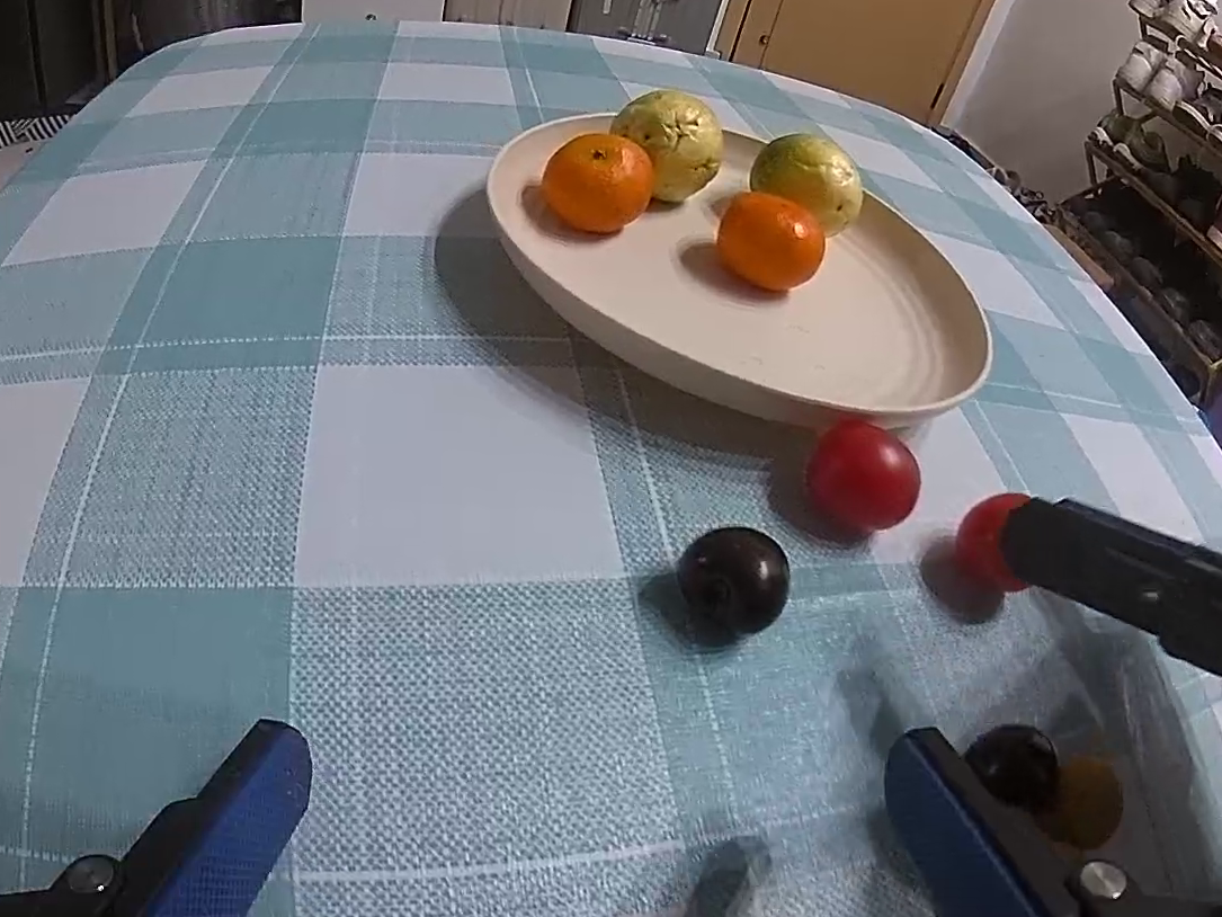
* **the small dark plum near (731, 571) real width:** 2.8 cm
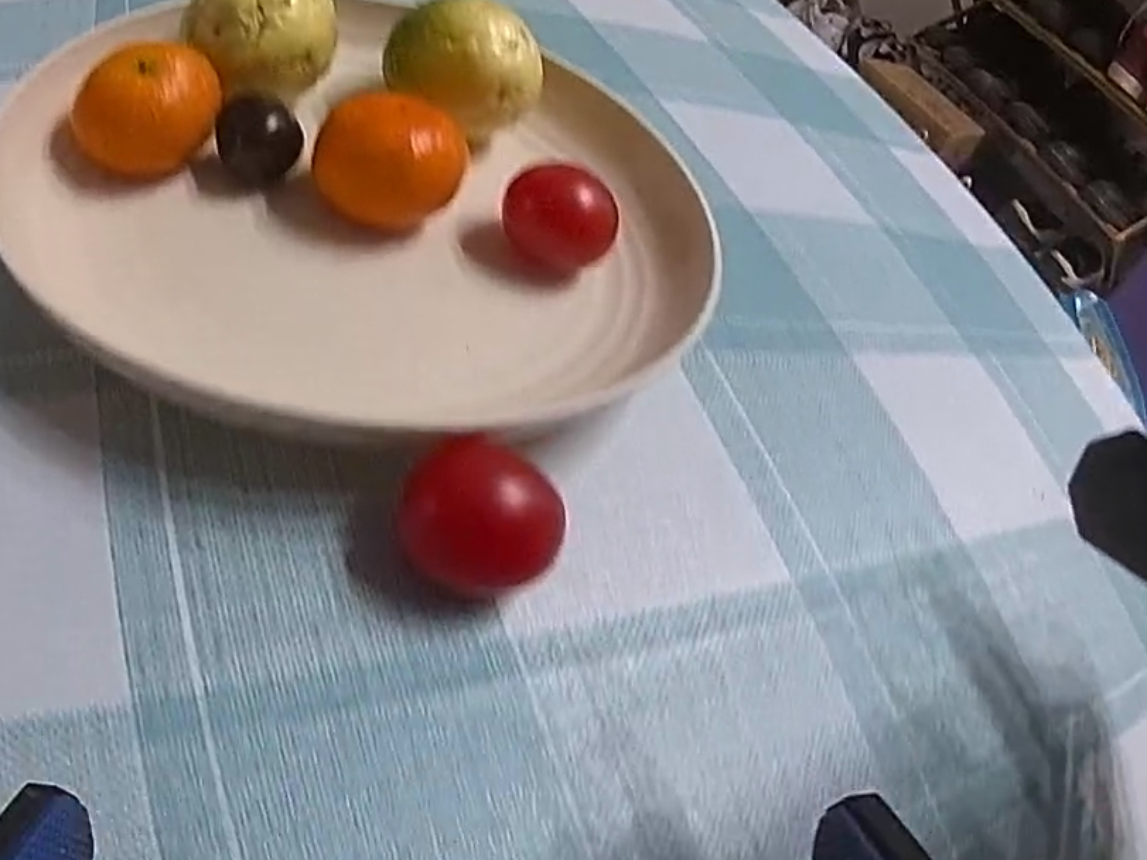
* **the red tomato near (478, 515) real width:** 3.4 cm
